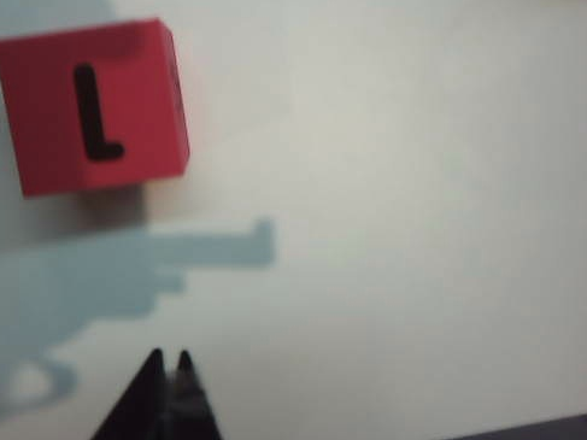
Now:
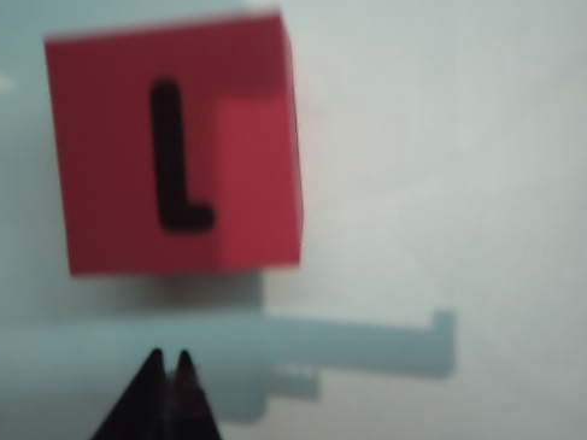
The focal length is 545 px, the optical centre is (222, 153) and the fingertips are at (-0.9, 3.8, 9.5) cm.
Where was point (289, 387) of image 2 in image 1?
[167, 283]
